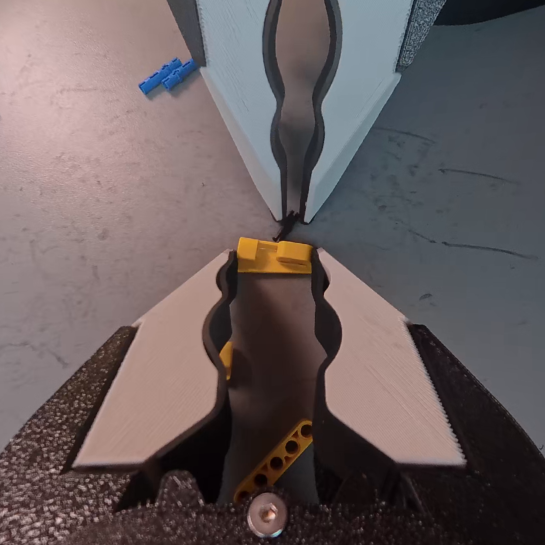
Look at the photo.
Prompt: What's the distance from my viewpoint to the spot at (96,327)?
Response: approximately 14.7 cm

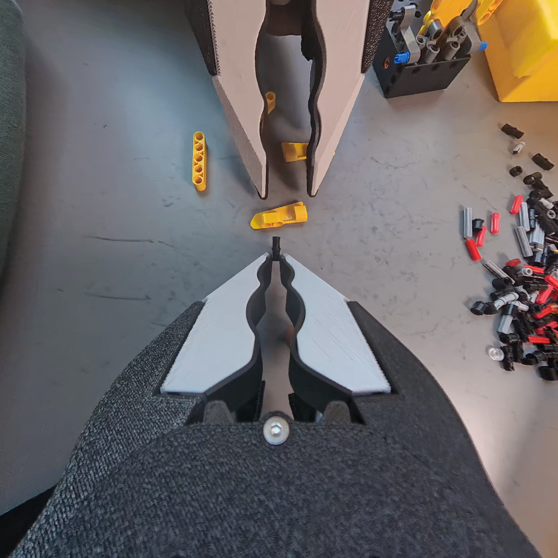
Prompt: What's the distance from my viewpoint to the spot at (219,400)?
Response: approximately 6.4 cm

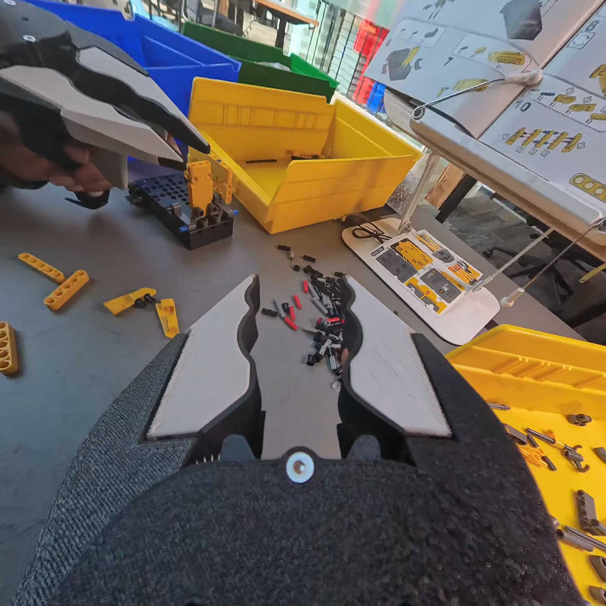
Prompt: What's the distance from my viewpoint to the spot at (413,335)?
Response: approximately 9.3 cm

